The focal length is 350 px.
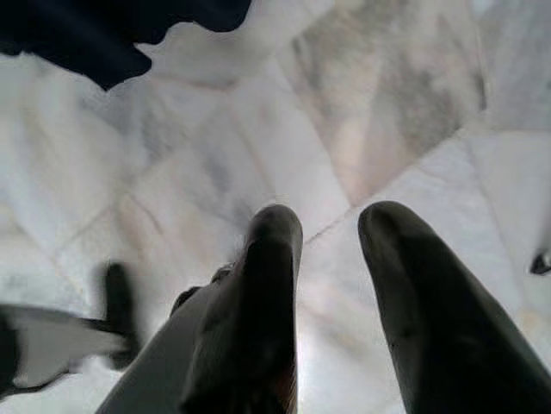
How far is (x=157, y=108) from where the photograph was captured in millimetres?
622

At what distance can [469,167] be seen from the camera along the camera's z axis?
2.010 ft

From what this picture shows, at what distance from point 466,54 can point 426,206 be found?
10.67 inches

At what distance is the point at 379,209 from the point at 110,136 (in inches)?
25.26

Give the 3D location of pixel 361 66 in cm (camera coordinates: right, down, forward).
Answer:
(14.7, -23.4, 60.6)

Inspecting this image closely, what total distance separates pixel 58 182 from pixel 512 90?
2.733 ft

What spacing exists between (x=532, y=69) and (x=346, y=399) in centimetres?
67.9

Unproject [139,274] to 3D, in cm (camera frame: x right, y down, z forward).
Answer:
(-25.8, 13.9, 64.5)

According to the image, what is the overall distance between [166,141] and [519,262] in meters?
0.68

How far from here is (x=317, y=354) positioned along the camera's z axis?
64.1 centimetres

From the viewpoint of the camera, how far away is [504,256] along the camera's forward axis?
623 mm

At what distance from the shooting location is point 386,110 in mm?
610

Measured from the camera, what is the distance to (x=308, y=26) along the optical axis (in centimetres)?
60.5

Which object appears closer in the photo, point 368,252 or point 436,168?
point 368,252

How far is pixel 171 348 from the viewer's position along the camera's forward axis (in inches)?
4.36

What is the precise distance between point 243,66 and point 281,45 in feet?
0.25

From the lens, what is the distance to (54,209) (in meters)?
0.64

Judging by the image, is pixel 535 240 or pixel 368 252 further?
pixel 535 240

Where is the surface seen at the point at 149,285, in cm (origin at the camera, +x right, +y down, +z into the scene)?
(-24.0, 16.0, 64.5)

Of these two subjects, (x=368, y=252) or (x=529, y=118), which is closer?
(x=368, y=252)

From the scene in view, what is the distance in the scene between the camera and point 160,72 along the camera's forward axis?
2.021 feet
